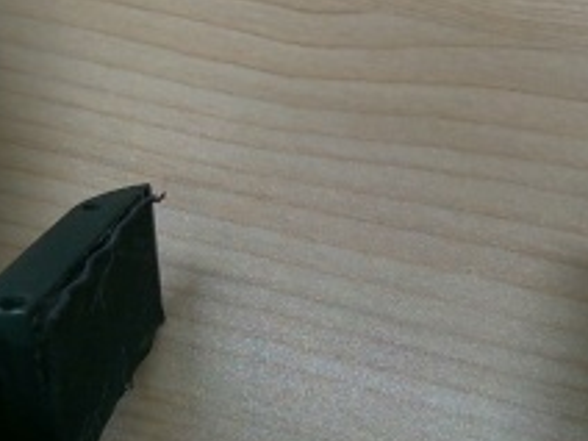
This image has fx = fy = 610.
[request] Work out how far the surface at 569,104 is from the camera's viewpoint.
[reply] ~132 mm.
[request] What's the length of the vector from the surface at 237,400 to the surface at 531,165?
[reply] ~78 mm.
[request] Could you estimate how far the surface at 314,386 is from the camera?
[reply] ~116 mm.
[request] How far does the surface at 531,165 lie from the point of view of this shot?
[reply] ~127 mm.
[request] Give me the depth of the surface at 237,400.
[reply] ~116 mm.
[request] depth of the surface at 281,1
[reply] ~145 mm.
[request] Need depth of the surface at 320,417 from the camera.
[reply] ~114 mm.
[request] Find the depth of the surface at 4,95.
[reply] ~142 mm.
